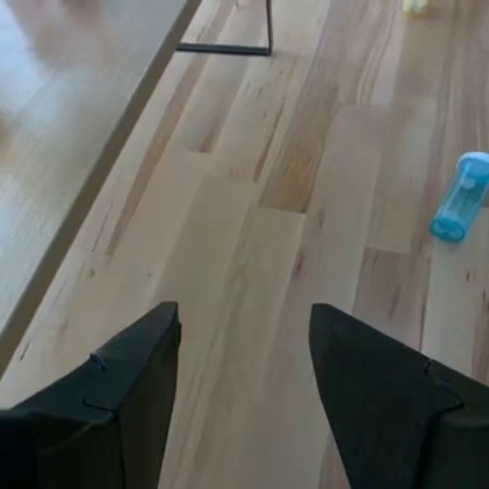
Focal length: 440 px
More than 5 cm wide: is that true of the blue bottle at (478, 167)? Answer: No
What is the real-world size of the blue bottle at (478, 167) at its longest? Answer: 6.5 cm
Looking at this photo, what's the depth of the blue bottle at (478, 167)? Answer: 29.6 cm
